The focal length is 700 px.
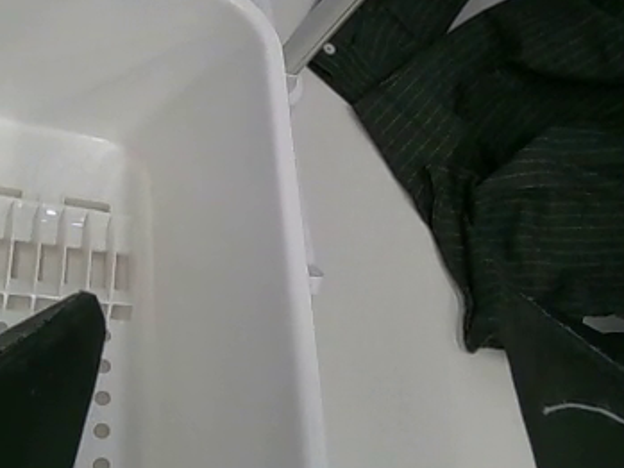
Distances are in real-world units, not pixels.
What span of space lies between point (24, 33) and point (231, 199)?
0.145m

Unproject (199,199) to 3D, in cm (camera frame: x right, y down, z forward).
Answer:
(-6.5, -2.0, 40.1)

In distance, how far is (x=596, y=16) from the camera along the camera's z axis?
64.9 centimetres

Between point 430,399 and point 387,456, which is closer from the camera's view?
point 387,456

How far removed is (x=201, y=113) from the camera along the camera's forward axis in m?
0.412

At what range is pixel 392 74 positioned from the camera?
26.45 inches

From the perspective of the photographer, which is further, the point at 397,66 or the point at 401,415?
the point at 397,66

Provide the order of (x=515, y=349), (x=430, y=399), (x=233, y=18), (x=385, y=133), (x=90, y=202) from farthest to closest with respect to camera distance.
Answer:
(x=385, y=133), (x=430, y=399), (x=90, y=202), (x=233, y=18), (x=515, y=349)

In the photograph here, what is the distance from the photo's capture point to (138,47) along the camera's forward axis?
0.394 meters

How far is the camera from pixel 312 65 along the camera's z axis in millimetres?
639

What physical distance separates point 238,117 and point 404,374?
26.7 cm

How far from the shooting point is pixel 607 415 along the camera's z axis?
0.099m

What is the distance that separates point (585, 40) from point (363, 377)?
38.6cm

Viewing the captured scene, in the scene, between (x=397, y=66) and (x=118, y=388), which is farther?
(x=397, y=66)

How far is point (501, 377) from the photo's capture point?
60.1 centimetres

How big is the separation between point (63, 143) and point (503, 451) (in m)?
0.411

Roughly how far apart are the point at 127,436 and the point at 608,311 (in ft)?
1.446

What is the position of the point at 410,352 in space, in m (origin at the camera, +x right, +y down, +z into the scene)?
(0.079, 0.095, 0.560)

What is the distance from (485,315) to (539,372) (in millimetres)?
472

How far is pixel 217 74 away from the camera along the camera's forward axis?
0.397 meters

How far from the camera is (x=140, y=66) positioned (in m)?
0.410

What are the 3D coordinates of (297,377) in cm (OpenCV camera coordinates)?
(-0.6, 6.2, 30.4)

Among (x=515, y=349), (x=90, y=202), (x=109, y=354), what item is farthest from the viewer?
(x=90, y=202)
